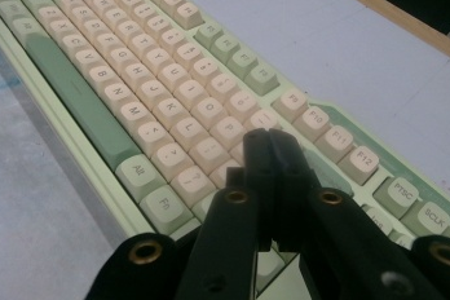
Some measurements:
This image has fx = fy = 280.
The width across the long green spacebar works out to 2 cm.
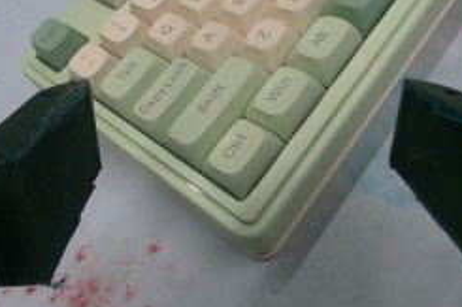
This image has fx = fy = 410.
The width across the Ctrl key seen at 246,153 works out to 2 cm.
